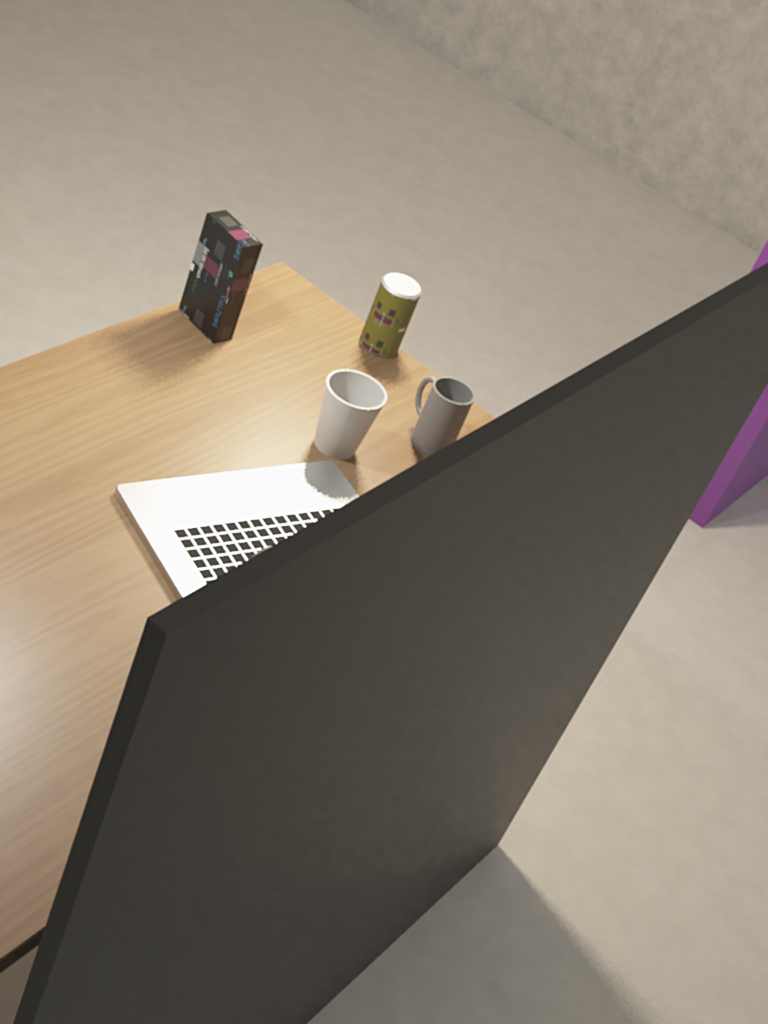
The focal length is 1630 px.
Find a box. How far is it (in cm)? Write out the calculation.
Location: (220, 276)
Endpoints: (201, 331), (237, 220)
Size in the image = √((237 - 201)² + (331 - 220)²) = 117 px
True size ≈ 18.2 cm
Distance from the camera = focal length × true size / size in the image = 1630 × 18.2 / 117 = 253.6 cm
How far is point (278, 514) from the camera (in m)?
2.212
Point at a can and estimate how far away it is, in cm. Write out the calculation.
Location: (390, 315)
Endpoints: (374, 354), (405, 276)
Size in the image = √((405 - 374)² + (354 - 276)²) = 84 px
True size ≈ 13.3 cm
Distance from the camera = focal length × true size / size in the image = 1630 × 13.3 / 84 = 258.1 cm
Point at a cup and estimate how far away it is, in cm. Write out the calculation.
Location: (347, 412)
Endpoints: (341, 459), (360, 372)
Size in the image = √((360 - 341)² + (459 - 372)²) = 89 px
True size ≈ 12.8 cm
Distance from the camera = focal length × true size / size in the image = 1630 × 12.8 / 89 = 234.4 cm
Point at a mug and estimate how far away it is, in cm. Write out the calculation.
Location: (440, 413)
Endpoints: (420, 452), (453, 378)
Size in the image = √((453 - 420)² + (452 - 378)²) = 81 px
True size ≈ 12.1 cm
Distance from the camera = focal length × true size / size in the image = 1630 × 12.1 / 81 = 243.5 cm
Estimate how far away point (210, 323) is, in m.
2.481
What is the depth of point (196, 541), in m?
2.115
